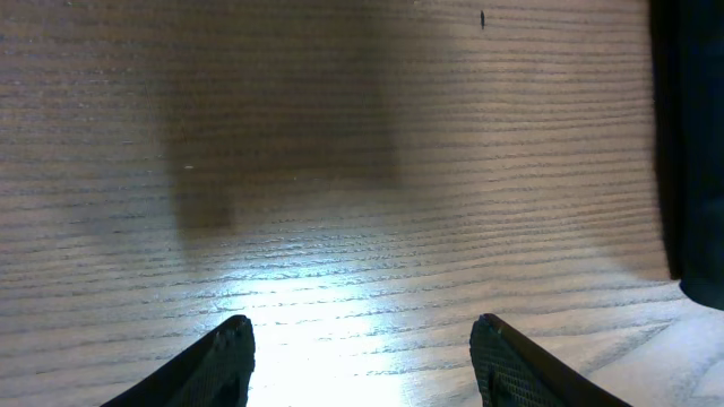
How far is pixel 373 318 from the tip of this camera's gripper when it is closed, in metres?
0.051

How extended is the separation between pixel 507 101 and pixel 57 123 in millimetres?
153

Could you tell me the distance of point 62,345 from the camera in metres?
0.118

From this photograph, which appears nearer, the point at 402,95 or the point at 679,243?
the point at 402,95

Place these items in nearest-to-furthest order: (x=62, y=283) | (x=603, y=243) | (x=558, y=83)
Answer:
(x=62, y=283) → (x=558, y=83) → (x=603, y=243)

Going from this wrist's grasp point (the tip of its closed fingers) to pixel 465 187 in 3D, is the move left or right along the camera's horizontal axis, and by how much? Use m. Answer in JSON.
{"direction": "right", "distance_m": 0.041}

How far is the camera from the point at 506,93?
14.3cm

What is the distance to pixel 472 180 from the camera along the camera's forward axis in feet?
0.479

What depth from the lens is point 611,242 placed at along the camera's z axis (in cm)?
17.1

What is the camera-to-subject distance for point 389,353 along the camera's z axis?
149mm

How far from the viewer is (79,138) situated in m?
0.110

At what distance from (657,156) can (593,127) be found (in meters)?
0.041

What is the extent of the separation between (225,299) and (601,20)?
0.183 m

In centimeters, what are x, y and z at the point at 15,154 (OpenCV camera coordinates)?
(-10.2, -1.5, 10.6)

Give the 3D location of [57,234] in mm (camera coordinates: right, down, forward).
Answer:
(-95, 9, 112)

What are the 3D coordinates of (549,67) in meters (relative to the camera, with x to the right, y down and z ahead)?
(0.074, -0.055, 0.146)

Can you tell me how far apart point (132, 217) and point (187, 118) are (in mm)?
36

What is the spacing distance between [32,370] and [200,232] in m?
0.068

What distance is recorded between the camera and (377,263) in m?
0.141

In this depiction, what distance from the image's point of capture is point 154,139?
0.115m

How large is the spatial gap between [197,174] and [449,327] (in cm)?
11.5

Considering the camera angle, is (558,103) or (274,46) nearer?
(274,46)

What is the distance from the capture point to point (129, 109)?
11.2 cm

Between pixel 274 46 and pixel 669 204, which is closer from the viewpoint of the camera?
pixel 274 46

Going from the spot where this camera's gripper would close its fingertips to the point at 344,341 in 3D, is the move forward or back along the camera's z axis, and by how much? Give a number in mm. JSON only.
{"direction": "forward", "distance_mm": 48}

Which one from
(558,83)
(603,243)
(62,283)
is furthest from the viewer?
(603,243)

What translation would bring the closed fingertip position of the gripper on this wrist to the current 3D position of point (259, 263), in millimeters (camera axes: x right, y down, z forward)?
(-36, -13, 35)
